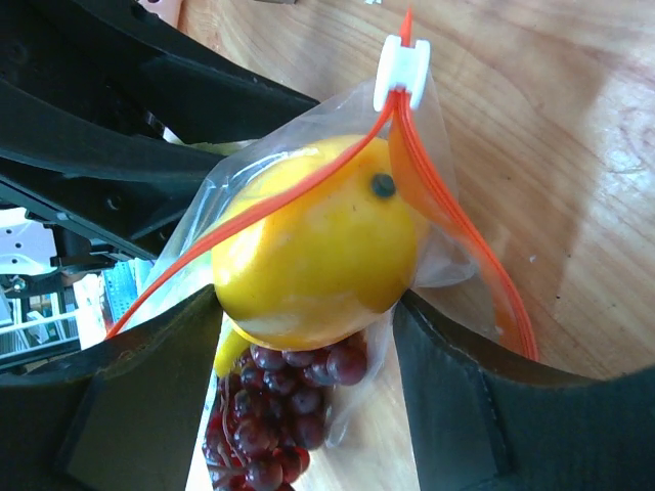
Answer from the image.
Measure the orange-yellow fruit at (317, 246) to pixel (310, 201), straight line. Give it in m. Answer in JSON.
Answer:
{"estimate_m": 0.012}
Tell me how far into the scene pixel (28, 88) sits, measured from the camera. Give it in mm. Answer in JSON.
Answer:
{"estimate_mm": 127}
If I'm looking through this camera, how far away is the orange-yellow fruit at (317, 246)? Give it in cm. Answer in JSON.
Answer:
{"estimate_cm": 11.0}
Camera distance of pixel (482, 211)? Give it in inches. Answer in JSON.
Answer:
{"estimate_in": 4.8}
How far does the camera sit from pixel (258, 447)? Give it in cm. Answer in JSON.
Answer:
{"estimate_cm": 19.0}
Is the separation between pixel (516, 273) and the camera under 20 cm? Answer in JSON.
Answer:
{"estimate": true}
